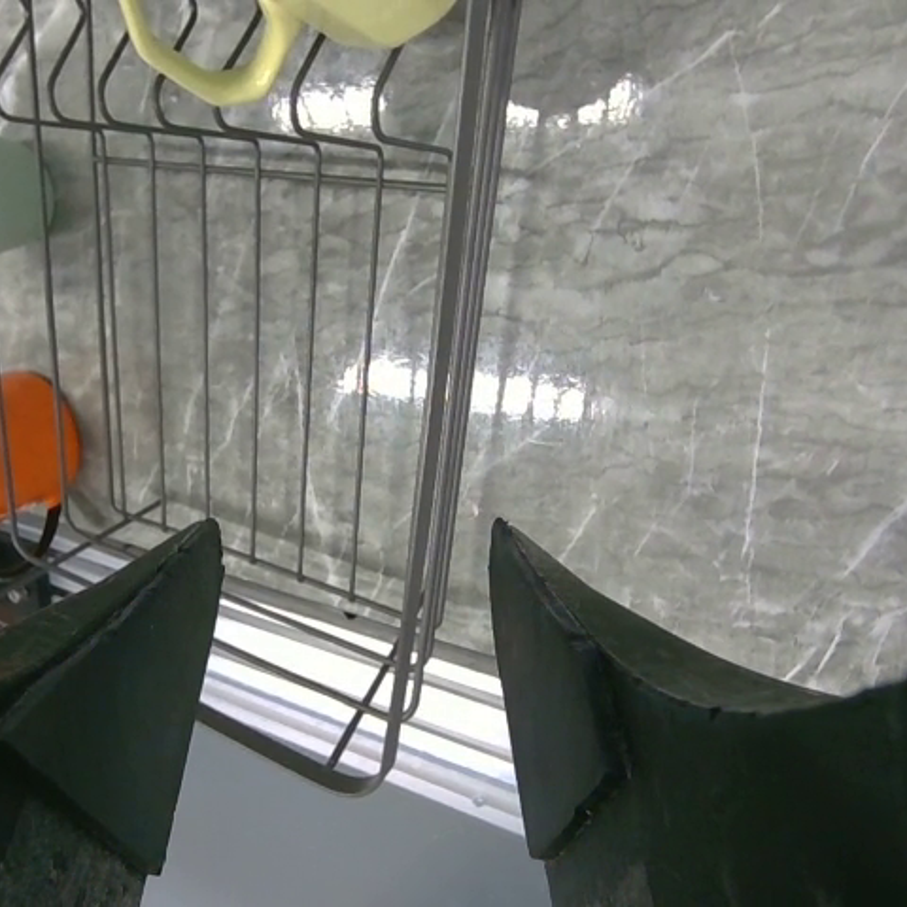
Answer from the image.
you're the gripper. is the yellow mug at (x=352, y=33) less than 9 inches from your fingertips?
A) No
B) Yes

B

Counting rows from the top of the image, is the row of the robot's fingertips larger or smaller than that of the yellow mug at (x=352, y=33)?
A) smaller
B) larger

B

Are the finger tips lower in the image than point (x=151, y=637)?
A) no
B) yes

A

